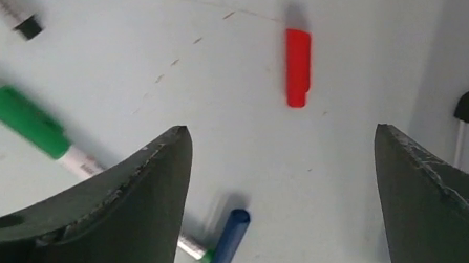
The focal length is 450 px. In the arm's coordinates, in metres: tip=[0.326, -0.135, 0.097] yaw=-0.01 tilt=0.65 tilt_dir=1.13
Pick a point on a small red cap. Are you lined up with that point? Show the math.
Small red cap: pixel (297, 37)
Going straight down, the gripper lands at: (229, 69)
Gap right in the picture ≈ 0.035 m
Gap up in the picture ≈ 0.015 m
Picture right, in the arm's axes = (cos(yaw), sin(yaw)) = (cos(-0.01), sin(-0.01)) = (1.000, -0.010)
Picture up, in the arm's axes = (-sin(yaw), cos(yaw)) = (0.010, 1.000)
Move = gap right × picture right + gap up × picture up = 0.035 × (1.000, -0.010) + 0.015 × (0.010, 1.000) = (0.035, 0.015) m
Target = tip + move = (0.326, -0.135) + (0.035, 0.015) = (0.361, -0.120) m
Distance to move = √(0.035² + 0.015²) = 0.038 m
Lined up (within 0.02 m)? 0.038 ≥ 0.02, so no
